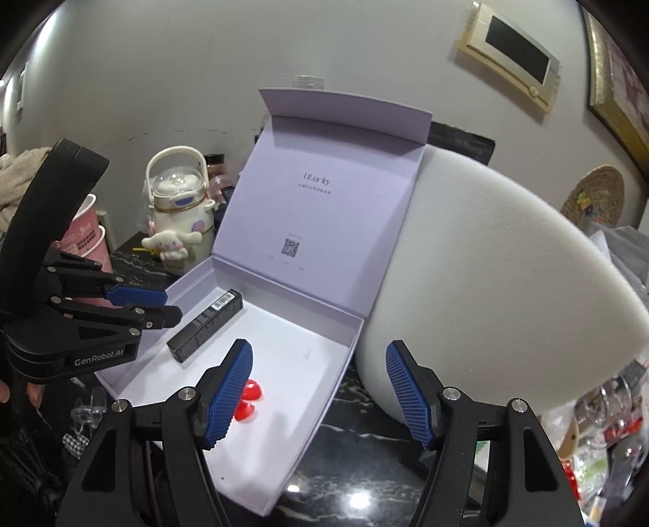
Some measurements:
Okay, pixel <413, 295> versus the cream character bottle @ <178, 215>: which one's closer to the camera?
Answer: pixel <413, 295>
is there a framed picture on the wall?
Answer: yes, at the upper right
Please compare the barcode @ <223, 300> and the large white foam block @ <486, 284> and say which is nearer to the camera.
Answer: large white foam block
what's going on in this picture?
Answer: black gripper jaws with blue pads are in front of an open lavender box holding a small black carton and some shiny red pieces, on a cluttered dark counter.
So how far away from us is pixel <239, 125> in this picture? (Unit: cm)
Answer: 45.0
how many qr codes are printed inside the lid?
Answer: there is one qr code inside the lid.
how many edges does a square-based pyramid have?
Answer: eight edges
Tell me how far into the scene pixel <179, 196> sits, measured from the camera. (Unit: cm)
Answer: 26.7
